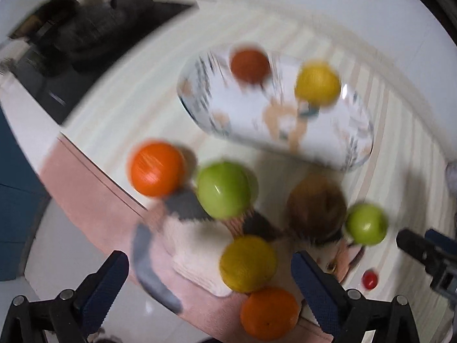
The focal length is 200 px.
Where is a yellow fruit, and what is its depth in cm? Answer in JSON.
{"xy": [249, 260], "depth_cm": 16.9}
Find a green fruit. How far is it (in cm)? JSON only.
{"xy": [366, 221], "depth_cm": 17.2}
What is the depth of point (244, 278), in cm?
16.7
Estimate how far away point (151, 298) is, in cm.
94.2
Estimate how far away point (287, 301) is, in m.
0.168
